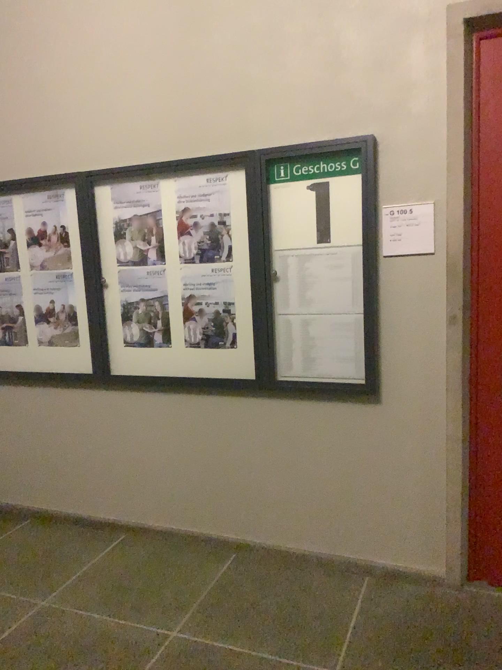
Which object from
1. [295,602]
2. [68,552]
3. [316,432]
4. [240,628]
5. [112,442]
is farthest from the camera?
[112,442]

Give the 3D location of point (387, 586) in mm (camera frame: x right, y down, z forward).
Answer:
(615, 1160, 2492)

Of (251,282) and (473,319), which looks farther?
(251,282)

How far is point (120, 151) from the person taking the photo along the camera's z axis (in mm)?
2865

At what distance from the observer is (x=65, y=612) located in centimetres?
242

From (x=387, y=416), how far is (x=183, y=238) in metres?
1.32

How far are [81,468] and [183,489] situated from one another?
68 centimetres

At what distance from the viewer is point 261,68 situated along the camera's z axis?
2.53m

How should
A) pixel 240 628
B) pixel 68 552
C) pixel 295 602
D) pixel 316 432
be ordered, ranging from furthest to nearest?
pixel 68 552 → pixel 316 432 → pixel 295 602 → pixel 240 628

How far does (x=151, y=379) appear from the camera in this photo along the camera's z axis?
2.97 metres

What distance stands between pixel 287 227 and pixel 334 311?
447mm

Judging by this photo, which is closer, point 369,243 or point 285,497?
point 369,243

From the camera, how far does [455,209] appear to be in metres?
2.28

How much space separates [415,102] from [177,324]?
4.98ft

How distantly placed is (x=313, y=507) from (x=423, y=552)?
1.76 feet

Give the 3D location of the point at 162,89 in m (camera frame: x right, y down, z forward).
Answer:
(-0.43, -1.17, 2.73)

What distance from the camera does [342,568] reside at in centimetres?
264

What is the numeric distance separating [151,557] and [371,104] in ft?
7.86

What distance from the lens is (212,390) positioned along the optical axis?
2.85 meters

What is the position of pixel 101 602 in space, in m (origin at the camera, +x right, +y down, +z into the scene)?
(-0.66, 1.22, 2.48)

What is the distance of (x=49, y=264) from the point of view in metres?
3.14

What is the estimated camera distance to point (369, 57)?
2.35 m

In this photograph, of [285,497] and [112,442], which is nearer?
[285,497]
